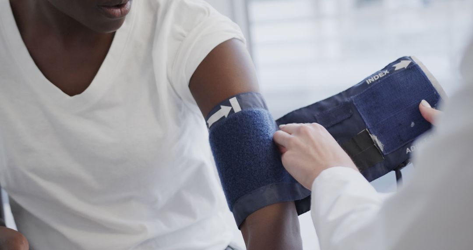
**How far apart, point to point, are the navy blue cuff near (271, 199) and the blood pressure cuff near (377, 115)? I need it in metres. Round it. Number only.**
0.21

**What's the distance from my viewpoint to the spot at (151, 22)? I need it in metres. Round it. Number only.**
1.04

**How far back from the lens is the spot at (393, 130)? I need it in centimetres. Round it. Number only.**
103

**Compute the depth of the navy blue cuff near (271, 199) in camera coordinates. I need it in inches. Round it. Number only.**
37

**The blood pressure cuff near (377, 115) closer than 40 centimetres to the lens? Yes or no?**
no

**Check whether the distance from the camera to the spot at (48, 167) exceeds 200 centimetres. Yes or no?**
no

